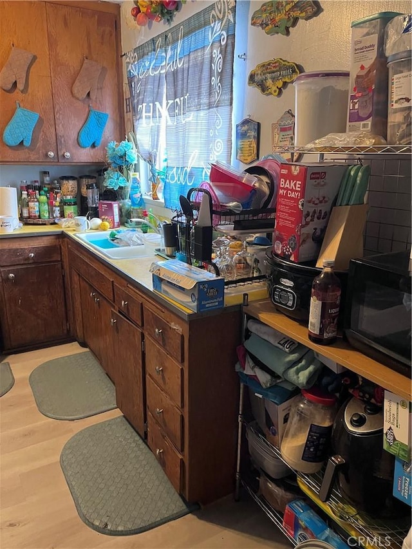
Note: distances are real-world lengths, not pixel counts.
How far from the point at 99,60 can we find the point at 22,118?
28.4 inches

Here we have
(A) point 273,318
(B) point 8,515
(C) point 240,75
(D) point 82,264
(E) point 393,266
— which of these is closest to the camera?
(E) point 393,266

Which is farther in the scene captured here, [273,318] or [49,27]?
[49,27]

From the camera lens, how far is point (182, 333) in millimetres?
1519

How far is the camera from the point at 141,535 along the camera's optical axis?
1.61 meters

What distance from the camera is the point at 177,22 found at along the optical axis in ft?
7.86

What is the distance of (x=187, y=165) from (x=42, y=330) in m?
1.60

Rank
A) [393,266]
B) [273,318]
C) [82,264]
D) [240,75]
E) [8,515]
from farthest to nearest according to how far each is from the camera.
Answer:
[82,264], [240,75], [8,515], [273,318], [393,266]

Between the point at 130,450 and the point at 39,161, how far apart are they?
2.15 meters

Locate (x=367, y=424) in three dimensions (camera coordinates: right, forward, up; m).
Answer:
(0.46, 1.20, -0.43)

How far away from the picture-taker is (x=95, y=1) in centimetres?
301

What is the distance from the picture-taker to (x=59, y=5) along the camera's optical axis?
288 centimetres

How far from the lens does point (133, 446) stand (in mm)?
2051

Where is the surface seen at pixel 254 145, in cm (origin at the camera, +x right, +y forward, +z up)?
(23, 199, 61)

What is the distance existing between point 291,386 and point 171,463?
0.65 m

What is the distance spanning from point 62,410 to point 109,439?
39 centimetres

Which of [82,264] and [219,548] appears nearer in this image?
[219,548]

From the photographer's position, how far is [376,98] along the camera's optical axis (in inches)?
47.4

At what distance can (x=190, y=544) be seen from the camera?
1.57 meters

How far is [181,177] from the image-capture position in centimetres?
252

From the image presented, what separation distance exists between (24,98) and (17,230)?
0.92m

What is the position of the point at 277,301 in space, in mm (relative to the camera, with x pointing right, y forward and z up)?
(241, 1425, -92)

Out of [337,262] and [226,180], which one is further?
[226,180]
